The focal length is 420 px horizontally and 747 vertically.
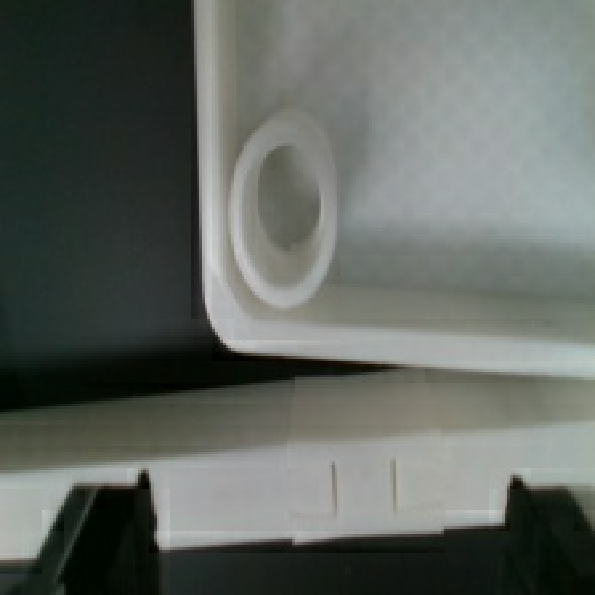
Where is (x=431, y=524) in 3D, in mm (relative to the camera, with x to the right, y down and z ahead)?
(44, 45, 144)

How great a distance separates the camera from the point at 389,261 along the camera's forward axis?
0.15 m

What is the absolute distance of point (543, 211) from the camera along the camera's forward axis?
5.84 inches

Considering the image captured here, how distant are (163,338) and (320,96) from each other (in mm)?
82

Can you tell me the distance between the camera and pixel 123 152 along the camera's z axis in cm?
15.7

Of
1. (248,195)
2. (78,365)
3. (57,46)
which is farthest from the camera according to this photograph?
(78,365)

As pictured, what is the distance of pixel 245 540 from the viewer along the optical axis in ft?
0.49

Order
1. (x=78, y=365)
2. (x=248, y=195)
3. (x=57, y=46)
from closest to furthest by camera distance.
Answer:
(x=248, y=195) < (x=57, y=46) < (x=78, y=365)

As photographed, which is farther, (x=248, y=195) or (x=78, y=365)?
(x=78, y=365)

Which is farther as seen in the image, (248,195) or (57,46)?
(57,46)

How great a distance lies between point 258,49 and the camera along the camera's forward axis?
14.5cm

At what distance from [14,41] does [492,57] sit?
169mm

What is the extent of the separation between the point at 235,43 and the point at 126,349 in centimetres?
8.3

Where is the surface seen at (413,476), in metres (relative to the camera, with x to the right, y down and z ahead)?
(0.038, 0.035, 0.142)

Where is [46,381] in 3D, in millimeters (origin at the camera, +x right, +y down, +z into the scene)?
(-106, 21, 176)

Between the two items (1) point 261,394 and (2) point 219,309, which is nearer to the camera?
(2) point 219,309

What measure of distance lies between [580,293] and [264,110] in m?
0.12

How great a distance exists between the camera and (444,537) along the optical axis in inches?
6.88

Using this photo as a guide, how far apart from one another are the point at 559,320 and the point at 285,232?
95 millimetres

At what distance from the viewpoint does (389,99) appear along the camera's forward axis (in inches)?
5.72

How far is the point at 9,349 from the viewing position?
0.572ft

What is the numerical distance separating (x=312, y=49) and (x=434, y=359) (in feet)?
0.23

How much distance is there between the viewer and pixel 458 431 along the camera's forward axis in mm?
140
